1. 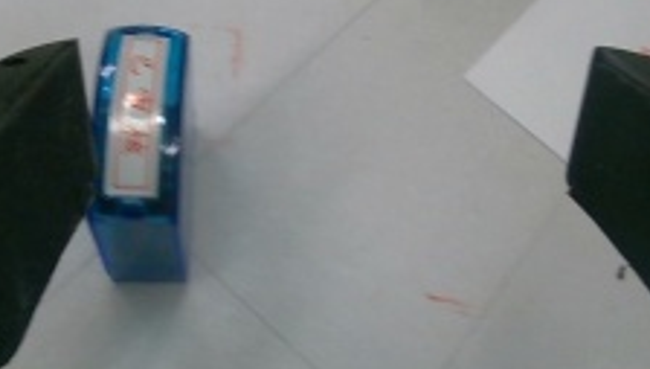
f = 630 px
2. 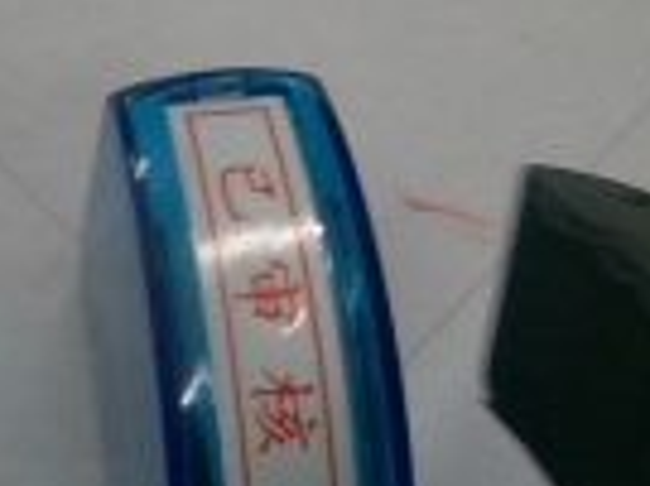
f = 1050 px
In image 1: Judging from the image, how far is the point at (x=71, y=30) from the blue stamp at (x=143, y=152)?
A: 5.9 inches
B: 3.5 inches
B
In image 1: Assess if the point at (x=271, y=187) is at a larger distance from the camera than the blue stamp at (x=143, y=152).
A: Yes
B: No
A
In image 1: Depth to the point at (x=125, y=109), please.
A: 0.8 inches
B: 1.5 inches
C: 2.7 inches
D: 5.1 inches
D
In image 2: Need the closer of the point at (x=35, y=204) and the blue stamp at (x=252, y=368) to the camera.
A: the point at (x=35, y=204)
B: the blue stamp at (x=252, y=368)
B
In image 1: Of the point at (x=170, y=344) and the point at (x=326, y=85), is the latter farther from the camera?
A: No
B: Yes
B
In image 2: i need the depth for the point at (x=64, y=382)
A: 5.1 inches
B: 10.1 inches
A
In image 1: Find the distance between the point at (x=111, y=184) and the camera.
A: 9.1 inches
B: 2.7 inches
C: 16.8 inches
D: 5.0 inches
D
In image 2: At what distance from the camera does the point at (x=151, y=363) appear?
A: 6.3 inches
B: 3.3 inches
B
